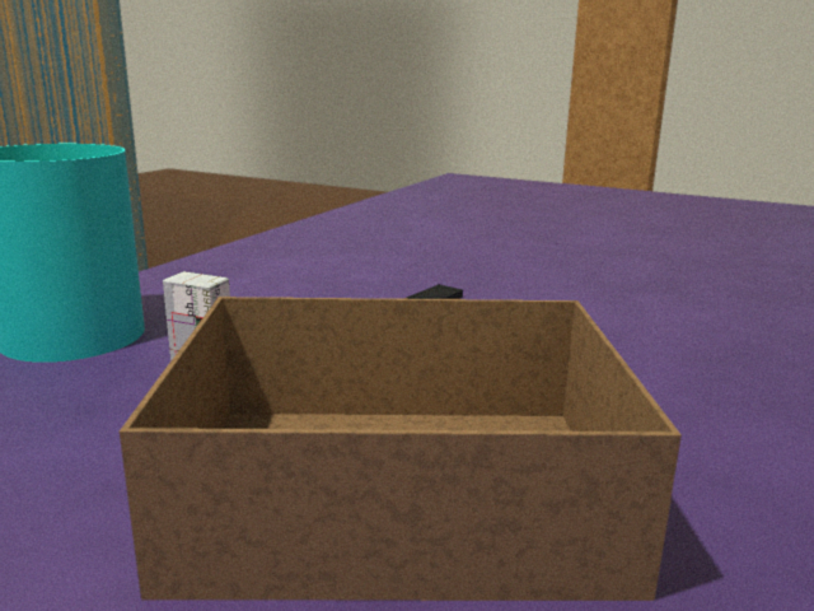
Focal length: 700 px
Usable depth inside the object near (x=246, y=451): 6.4 centimetres
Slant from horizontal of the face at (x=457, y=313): 90 degrees
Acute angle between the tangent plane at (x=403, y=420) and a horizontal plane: 2 degrees
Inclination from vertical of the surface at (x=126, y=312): 0 degrees
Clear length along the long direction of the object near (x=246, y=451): 17.5 centimetres
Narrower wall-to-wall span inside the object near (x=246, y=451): 13.0 centimetres
